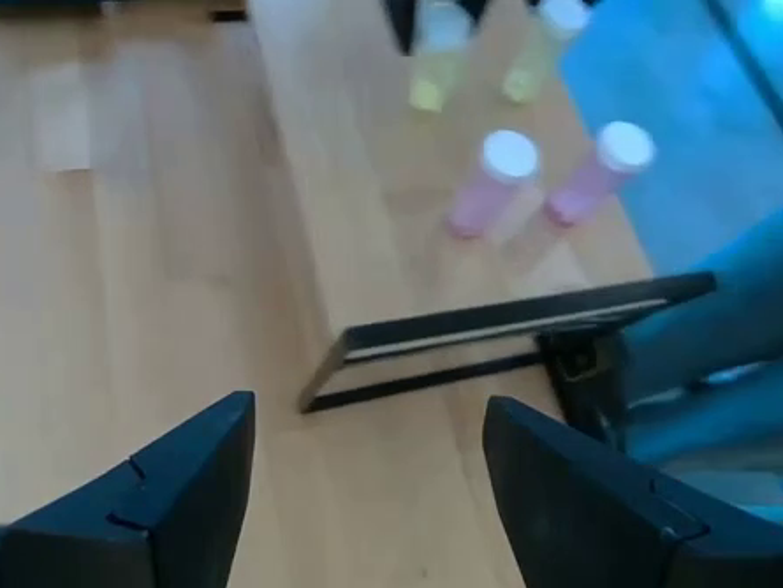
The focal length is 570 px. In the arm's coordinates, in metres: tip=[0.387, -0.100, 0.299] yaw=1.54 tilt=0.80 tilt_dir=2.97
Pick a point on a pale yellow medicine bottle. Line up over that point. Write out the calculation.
Pale yellow medicine bottle: at (442, 41)
Where the gripper would land: (271, 543)
Gap right in the picture ≈ 0.064 m
Gap up in the picture ≈ 0.225 m
Picture right, in the arm's axes = (cos(yaw), sin(yaw)) = (cos(1.54), sin(1.54)) = (0.031, 1.000)
Picture up, in the arm's axes = (-sin(yaw), cos(yaw)) = (-1.000, 0.031)
Move = gap right · picture right + gap up · picture up = 0.064 · (0.031, 1.000) + 0.225 · (-1.000, 0.031) = (-0.223, 0.071) m
Goal = tip + move = (0.387, -0.100) + (-0.223, 0.071) = (0.164, -0.029) m
Distance to move = √((-0.223)² + 0.071²) = 0.234 m
Lined up to begin with (within 0.02 m)? 0.234 ≥ 0.02, so no
